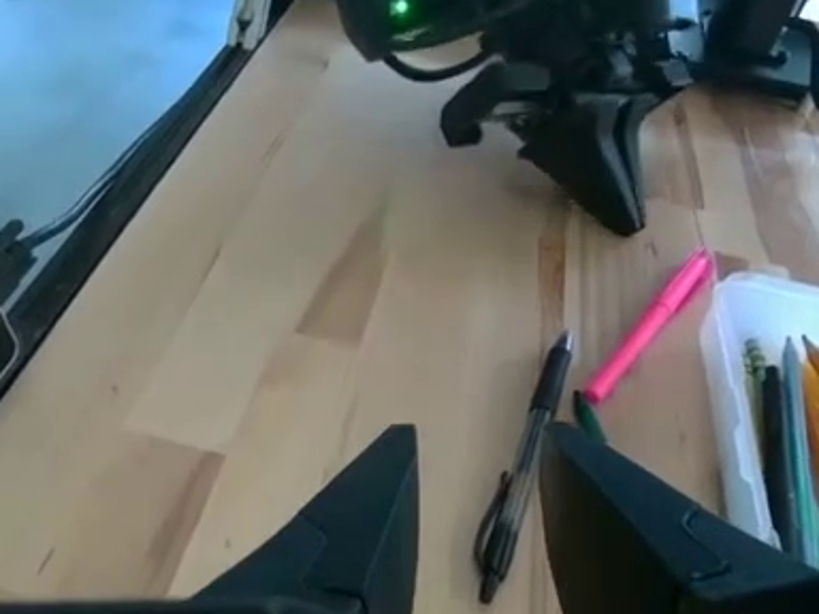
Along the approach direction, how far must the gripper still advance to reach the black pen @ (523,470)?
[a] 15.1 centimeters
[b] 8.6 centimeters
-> a
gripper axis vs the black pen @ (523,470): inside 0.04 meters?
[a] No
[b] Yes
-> a
